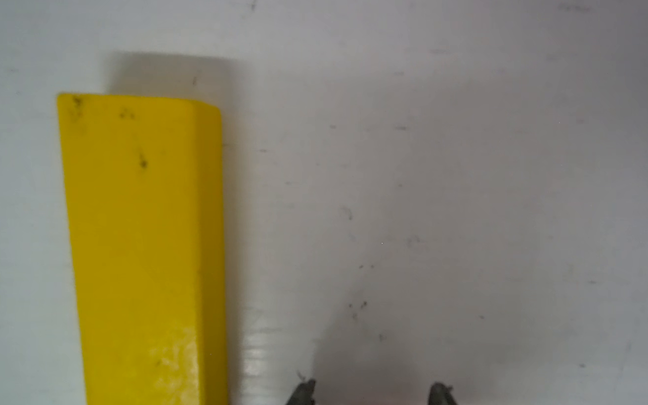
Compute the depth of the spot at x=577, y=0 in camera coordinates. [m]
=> That's 0.078 m.
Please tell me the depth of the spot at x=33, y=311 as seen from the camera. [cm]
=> It's about 9.8 cm away.
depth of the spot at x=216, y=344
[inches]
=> 3.6 in or so.
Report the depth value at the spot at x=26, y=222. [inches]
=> That's 3.7 in.
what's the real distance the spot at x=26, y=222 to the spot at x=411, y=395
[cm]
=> About 11.3 cm apart.
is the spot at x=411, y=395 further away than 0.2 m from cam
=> no
